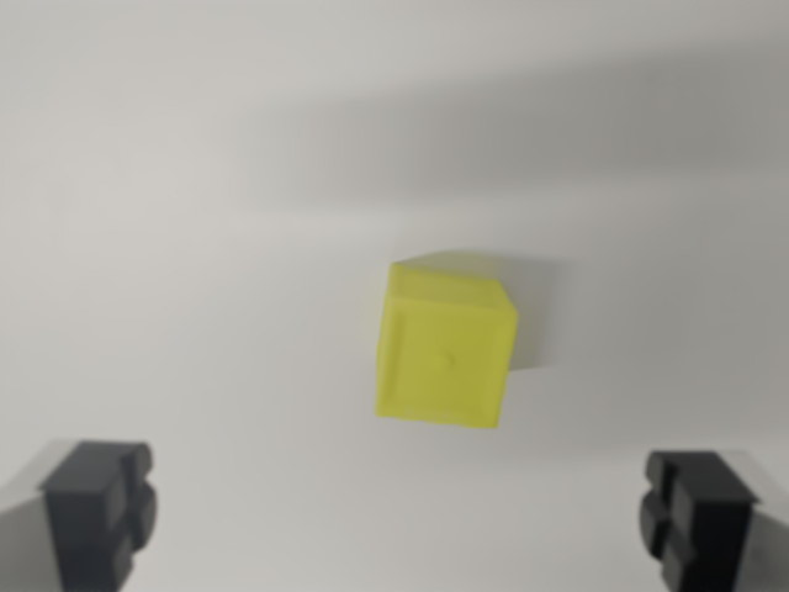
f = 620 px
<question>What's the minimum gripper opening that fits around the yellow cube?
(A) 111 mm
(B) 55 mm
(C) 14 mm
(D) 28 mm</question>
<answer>B</answer>
